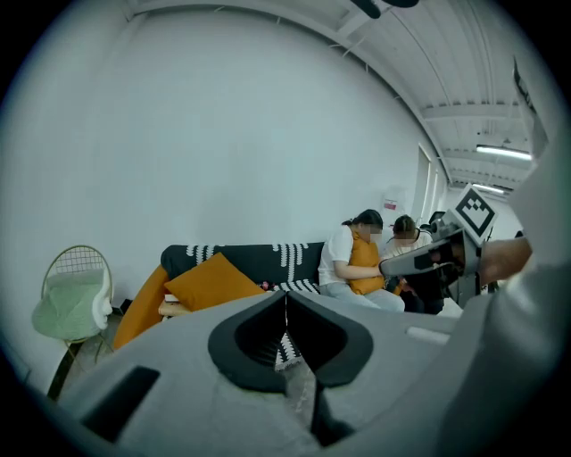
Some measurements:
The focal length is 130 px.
The spot at 350,155 lies at roughly 1119 mm from the camera.
The spot at 331,151 lies at roughly 1036 mm from the camera.
The estimated depth of the spot at 329,147 from the camera is 1022 mm.
The z-distance from the camera to the spot at 377,128 is 1180 mm.
The z-distance from the camera to the spot at 199,273 is 642 mm.
The z-distance from the camera to the spot at 238,213 is 890 mm.
The actual distance between the spot at 238,213 and the spot at 350,155 is close to 1122 mm.
